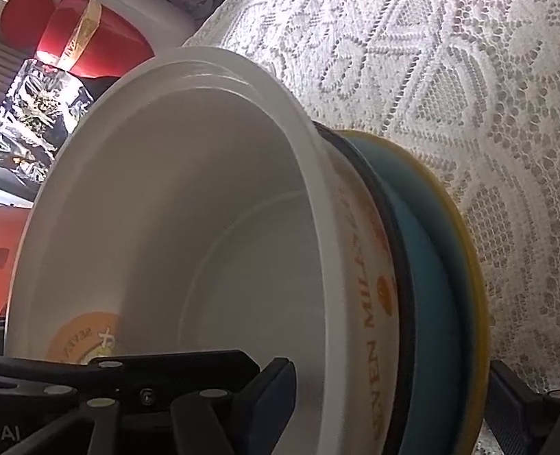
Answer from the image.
farther from viewpoint point (83, 263) vs point (393, 55): point (393, 55)
point (97, 51) distance from lens: 1.390 m
distance from camera to point (300, 9): 0.361 m
point (157, 9) camera range: 1.693 m
point (241, 18) camera range: 0.457 m
lens-to-point (492, 294) distance: 0.168 m
